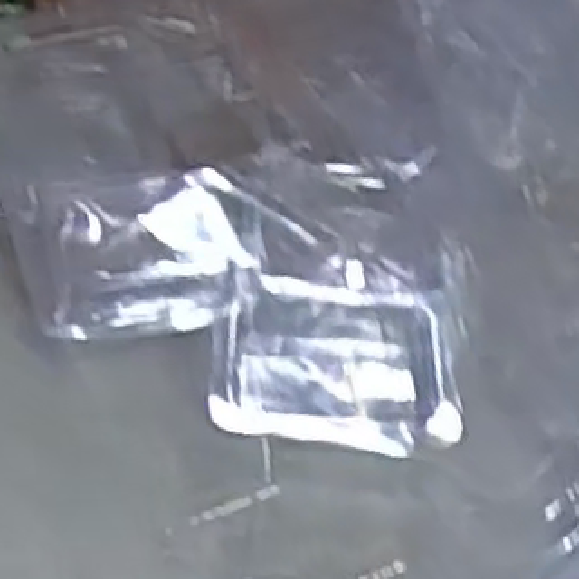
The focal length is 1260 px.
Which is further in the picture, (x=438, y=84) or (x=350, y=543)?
(x=438, y=84)

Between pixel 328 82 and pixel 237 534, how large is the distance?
0.793 ft

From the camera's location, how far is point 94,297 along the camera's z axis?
49.9 centimetres

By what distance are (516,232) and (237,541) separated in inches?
7.55

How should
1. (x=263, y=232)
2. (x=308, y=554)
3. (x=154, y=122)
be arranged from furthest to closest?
(x=154, y=122), (x=263, y=232), (x=308, y=554)

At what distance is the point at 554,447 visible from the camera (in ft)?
1.588

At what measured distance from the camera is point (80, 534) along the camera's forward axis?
1.486 feet

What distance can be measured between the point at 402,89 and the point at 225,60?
96mm

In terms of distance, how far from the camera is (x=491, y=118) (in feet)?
1.884

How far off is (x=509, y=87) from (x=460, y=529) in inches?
8.33

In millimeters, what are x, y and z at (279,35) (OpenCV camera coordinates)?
(-5, -125, 619)

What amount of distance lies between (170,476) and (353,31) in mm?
235

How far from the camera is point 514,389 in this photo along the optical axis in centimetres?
50.4

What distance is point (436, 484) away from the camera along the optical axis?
1.552 feet

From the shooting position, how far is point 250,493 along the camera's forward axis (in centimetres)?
47.0

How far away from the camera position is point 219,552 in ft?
1.490

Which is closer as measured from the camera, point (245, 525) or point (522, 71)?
point (245, 525)

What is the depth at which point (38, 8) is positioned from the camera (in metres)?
0.630

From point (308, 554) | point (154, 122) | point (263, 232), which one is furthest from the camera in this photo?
point (154, 122)

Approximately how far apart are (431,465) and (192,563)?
97 millimetres

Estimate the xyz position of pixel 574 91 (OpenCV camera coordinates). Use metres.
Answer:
(0.123, -0.086, 0.555)

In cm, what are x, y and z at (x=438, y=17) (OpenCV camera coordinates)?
(6.5, -11.9, 55.5)

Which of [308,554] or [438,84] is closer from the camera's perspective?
[308,554]
